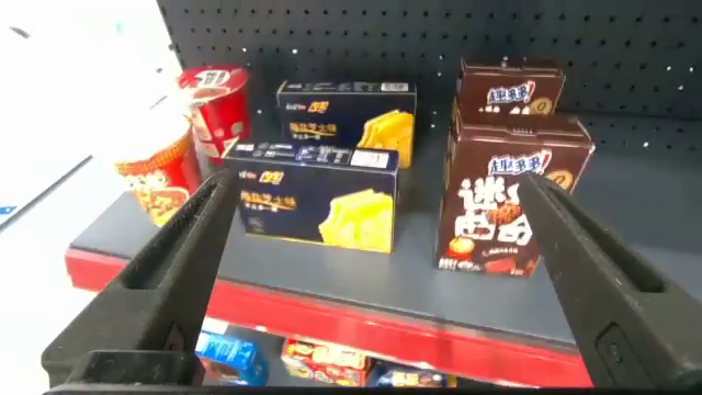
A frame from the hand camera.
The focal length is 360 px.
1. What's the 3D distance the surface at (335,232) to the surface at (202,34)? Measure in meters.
~0.322 m
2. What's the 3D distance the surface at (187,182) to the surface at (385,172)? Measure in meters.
~0.203 m
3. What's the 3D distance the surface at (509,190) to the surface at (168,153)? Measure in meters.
~0.290 m
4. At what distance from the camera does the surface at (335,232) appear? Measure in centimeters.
That's 34.2 cm.
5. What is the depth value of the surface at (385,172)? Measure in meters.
Maybe 0.288 m.
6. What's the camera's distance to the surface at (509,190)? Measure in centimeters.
Roughly 26.7 cm from the viewpoint.
